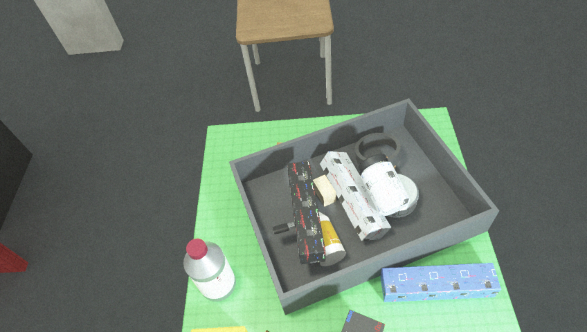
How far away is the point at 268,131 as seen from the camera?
98.4cm

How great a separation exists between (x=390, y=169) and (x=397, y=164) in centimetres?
13.8

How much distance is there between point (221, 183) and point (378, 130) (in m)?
0.359

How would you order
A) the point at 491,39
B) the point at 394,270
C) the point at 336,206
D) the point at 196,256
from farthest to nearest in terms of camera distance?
the point at 491,39
the point at 336,206
the point at 394,270
the point at 196,256

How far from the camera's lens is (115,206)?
1.982 metres

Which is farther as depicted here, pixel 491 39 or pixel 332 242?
pixel 491 39

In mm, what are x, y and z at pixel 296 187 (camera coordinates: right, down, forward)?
(6, 40, 776)

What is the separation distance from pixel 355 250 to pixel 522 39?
2196 millimetres

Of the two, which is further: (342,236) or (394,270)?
(342,236)

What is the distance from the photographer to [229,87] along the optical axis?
239.7 centimetres

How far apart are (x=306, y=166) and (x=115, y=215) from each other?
143.9 centimetres

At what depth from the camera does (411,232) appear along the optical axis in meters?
0.799

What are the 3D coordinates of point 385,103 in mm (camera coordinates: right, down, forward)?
(476, -325, 2222)

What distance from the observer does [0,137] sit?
1996 mm

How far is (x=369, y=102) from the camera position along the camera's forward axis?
223.4 centimetres

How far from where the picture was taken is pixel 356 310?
72.6 cm

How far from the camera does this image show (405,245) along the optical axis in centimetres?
70.8
